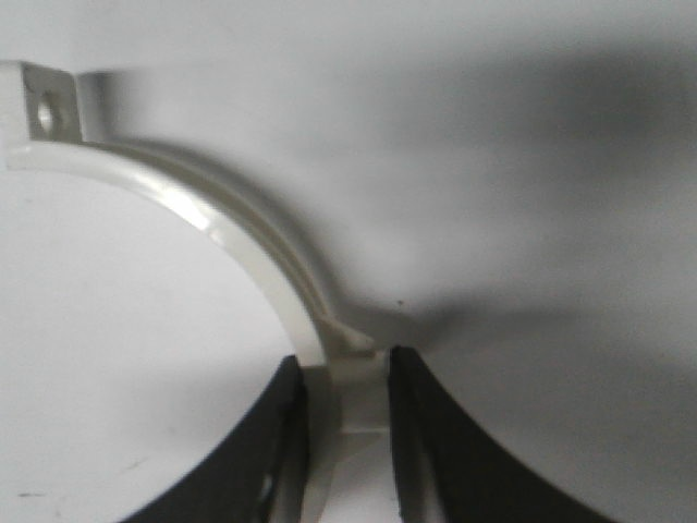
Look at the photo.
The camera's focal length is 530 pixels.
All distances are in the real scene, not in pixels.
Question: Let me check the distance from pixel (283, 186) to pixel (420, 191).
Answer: 3.4 cm

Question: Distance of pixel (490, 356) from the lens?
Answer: 13.9 cm

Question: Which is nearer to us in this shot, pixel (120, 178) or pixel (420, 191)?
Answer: pixel (120, 178)

